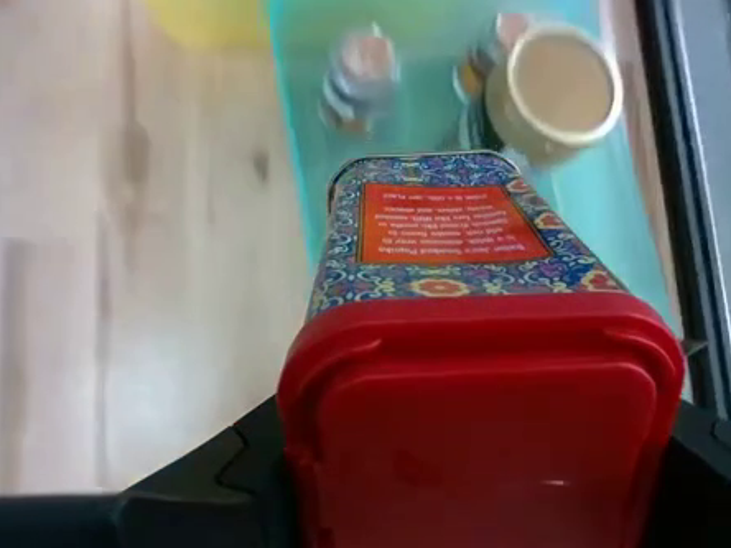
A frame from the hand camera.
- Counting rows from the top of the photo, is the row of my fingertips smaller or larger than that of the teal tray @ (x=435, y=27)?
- larger
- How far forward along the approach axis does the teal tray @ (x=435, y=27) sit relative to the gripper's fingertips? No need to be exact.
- about 29 centimeters
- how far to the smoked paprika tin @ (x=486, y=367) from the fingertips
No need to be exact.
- about 5 centimeters
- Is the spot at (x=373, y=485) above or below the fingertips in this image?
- below
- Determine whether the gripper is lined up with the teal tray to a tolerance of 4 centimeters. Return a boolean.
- false
